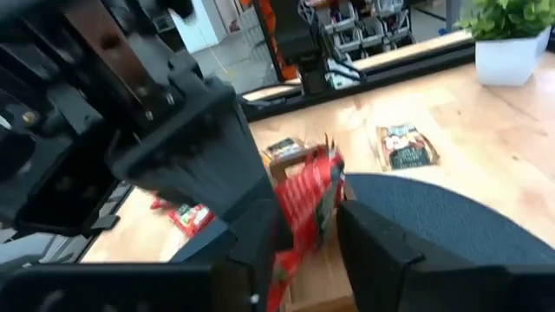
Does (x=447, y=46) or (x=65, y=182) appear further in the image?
(x=447, y=46)

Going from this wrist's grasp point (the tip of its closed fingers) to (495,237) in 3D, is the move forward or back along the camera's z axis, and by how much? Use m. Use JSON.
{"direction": "forward", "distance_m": 0.119}

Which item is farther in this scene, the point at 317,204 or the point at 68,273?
the point at 317,204

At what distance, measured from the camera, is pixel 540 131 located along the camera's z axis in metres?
0.306

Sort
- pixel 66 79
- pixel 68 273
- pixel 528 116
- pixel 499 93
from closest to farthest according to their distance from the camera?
pixel 68 273, pixel 66 79, pixel 528 116, pixel 499 93

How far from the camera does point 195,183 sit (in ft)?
0.395

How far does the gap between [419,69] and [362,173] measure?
277 mm

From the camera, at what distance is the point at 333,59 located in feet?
1.755

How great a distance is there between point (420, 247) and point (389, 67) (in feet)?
1.782

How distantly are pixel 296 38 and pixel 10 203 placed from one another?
1.464 ft

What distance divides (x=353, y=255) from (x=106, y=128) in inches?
4.43

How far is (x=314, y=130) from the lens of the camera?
1.542 ft

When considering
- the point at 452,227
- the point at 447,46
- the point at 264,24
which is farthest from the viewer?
the point at 264,24

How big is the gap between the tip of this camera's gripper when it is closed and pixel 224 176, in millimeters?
40

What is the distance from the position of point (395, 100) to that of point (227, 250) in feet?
1.519

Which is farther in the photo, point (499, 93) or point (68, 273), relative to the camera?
point (499, 93)

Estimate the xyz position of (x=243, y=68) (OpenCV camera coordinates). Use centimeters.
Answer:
(-45.5, -113.0, 355.4)

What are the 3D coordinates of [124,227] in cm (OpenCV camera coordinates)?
(-23.3, 10.6, 41.8)

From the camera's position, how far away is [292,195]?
5.06 inches

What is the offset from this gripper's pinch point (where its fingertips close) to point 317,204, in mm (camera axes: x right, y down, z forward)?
(8, 4, 22)

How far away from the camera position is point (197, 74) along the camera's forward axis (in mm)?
130

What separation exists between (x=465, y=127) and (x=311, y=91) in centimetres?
27.4

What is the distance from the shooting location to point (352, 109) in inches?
19.14

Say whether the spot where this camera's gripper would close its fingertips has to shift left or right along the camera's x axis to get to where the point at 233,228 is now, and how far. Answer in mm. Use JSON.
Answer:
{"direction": "left", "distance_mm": 23}

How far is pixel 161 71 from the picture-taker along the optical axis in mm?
126

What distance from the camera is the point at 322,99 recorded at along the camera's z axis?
1.763 ft

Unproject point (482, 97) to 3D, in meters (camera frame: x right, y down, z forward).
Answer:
(0.288, -0.084, 0.391)
